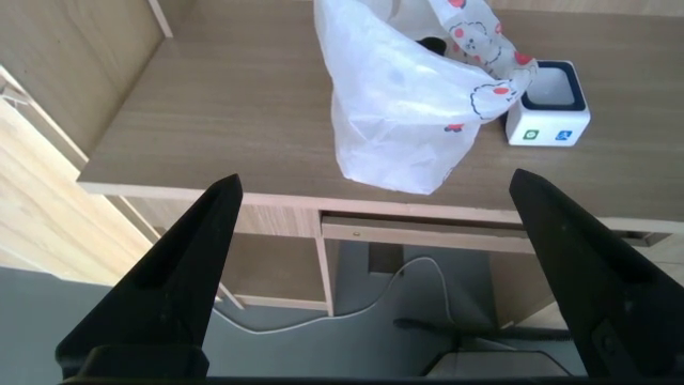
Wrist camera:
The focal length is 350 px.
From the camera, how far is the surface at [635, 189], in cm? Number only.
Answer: 46.7
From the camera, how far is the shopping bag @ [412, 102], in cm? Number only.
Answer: 35.6
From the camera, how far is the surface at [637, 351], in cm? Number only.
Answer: 7.3
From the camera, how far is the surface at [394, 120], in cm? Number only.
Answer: 37.3
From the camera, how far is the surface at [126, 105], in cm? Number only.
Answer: 55.0
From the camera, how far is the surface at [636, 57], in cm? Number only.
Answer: 62.5
